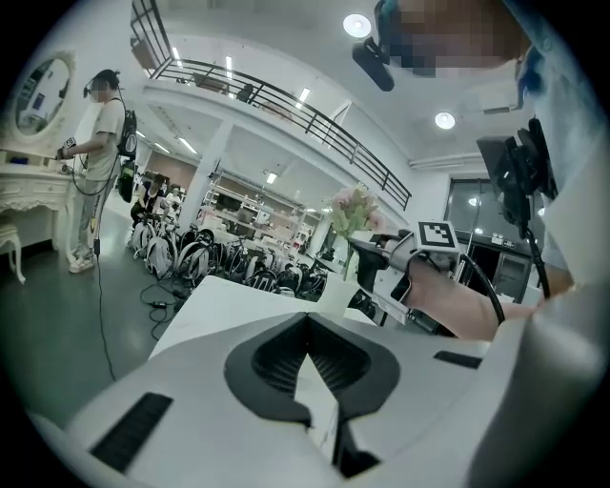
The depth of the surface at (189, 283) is 119.9 centimeters.
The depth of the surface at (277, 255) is 257.5 centimeters.
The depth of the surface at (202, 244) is 141.7 centimeters.
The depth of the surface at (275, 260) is 242.5 centimeters.
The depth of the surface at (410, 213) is 373.8 centimeters.
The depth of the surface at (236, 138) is 249.9 centimeters.
